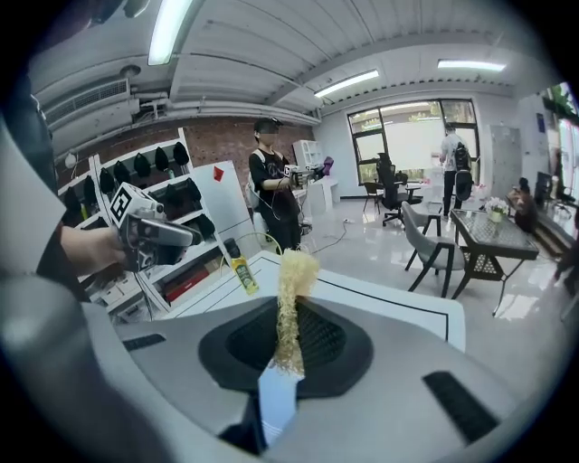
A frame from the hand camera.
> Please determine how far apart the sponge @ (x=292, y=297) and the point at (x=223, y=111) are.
278 centimetres
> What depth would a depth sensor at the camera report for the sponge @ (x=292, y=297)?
10 centimetres
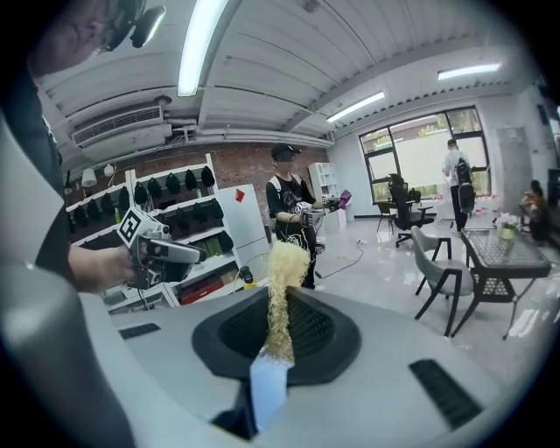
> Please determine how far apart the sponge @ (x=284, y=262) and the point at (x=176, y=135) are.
270 centimetres
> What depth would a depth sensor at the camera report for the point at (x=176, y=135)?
161 centimetres
